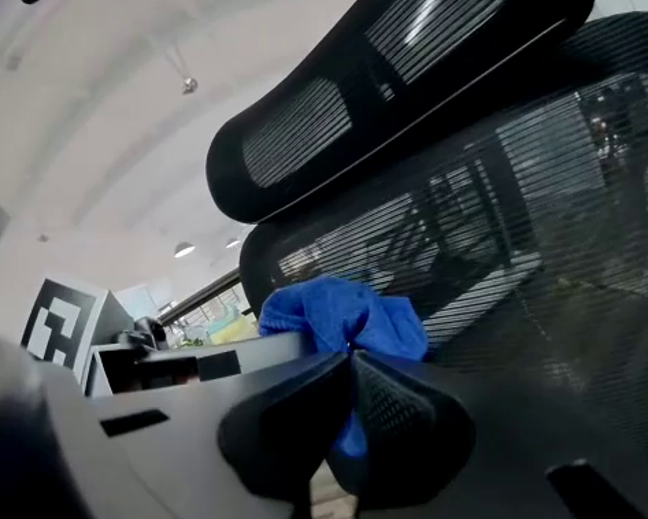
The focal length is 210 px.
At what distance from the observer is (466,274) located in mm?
118

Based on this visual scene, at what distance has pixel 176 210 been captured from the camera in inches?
177.36

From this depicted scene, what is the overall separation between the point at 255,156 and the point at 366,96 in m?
0.12

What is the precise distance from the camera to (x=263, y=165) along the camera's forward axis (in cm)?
19.5

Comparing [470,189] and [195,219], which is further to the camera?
[195,219]

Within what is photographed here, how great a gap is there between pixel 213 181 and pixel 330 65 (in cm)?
16.7

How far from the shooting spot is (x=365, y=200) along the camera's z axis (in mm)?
155

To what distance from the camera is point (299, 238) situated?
8.41 inches

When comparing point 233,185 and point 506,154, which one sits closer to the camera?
point 506,154

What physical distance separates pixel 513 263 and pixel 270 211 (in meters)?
0.21

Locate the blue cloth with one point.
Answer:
(339, 312)

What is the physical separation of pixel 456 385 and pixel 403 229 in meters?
0.11

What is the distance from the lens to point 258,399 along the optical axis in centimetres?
6.5

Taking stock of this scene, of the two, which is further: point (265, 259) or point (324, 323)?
point (265, 259)

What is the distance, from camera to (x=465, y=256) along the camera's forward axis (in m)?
0.12

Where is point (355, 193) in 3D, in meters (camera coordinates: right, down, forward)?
(0.024, -0.052, 0.159)

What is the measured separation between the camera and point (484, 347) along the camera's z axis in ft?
0.38

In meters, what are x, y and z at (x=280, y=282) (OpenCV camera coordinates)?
(-0.053, 0.028, 0.251)
